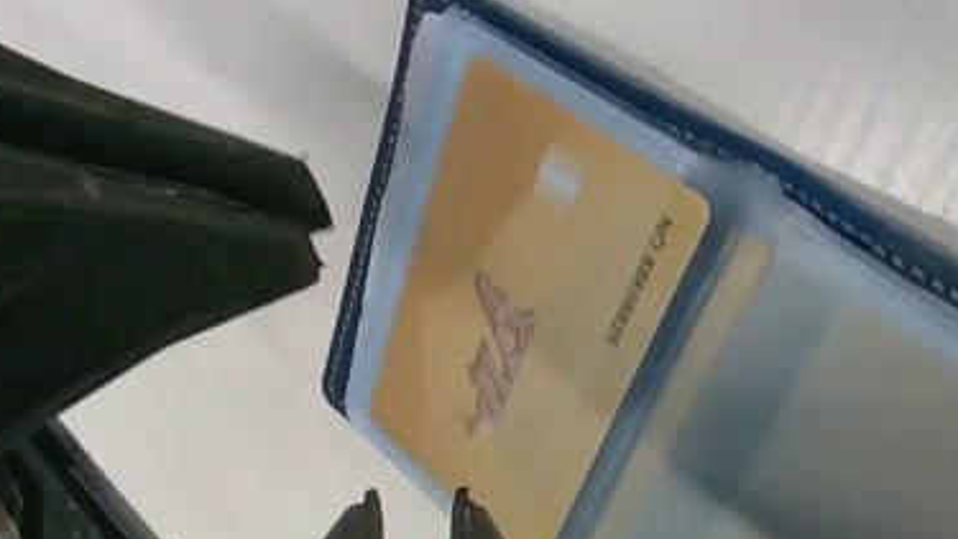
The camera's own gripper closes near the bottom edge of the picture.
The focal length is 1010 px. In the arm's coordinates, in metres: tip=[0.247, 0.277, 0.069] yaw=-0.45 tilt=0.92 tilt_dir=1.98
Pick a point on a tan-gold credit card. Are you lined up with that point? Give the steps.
Tan-gold credit card: pixel (558, 241)
Going straight down, the gripper lands at: (600, 446)
Gap right in the picture ~ -0.009 m
Gap up in the picture ~ 0.035 m
Picture right, in the arm's axes = (cos(yaw), sin(yaw)) = (cos(-0.45), sin(-0.45)) = (0.900, -0.435)
Picture up, in the arm's axes = (-sin(yaw), cos(yaw)) = (0.435, 0.900)
Move = gap right * picture right + gap up * picture up = -0.009 * (0.900, -0.435) + 0.035 * (0.435, 0.900) = (0.007, 0.035) m
Goal = tip + move = (0.247, 0.277) + (0.007, 0.035) = (0.254, 0.312) m
Distance to move = sqrt(0.007**2 + 0.035**2) = 0.036 m
Lined up (within 0.02 m)? 0.036 >= 0.02, so no
